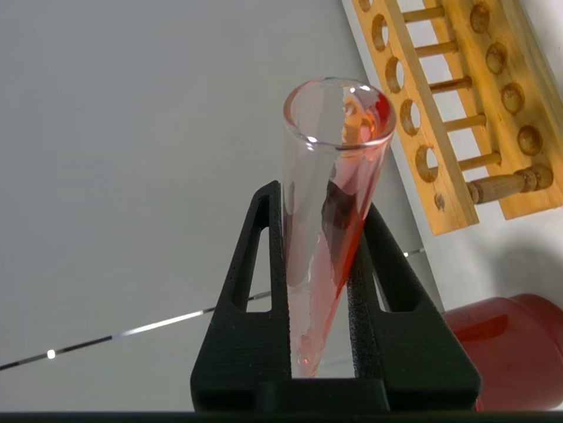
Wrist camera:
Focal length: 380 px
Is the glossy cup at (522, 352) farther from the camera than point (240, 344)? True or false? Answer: True.
